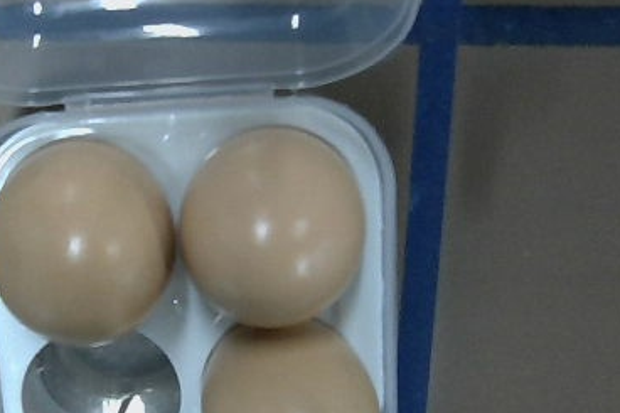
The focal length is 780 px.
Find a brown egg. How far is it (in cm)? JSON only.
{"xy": [80, 228], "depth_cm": 16.1}
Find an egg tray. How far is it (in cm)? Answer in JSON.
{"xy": [172, 135], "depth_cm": 17.9}
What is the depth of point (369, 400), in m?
0.177
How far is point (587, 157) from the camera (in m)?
0.213
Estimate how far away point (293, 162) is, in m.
0.166
